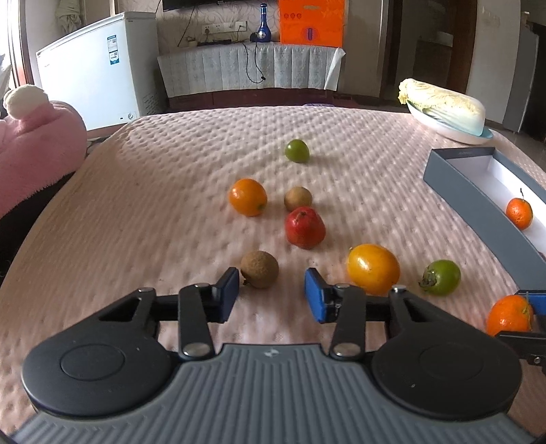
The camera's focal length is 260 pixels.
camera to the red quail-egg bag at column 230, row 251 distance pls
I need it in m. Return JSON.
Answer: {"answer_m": null}
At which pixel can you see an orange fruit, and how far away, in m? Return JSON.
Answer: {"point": [247, 197], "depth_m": 0.214}
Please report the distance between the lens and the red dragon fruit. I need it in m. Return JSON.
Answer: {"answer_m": null}
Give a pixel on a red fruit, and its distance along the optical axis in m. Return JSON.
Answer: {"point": [305, 226], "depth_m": 0.185}
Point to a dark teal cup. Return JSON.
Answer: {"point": null}
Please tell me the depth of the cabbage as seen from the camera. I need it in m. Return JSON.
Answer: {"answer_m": 0.379}
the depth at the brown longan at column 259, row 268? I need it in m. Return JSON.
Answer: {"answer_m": 0.161}
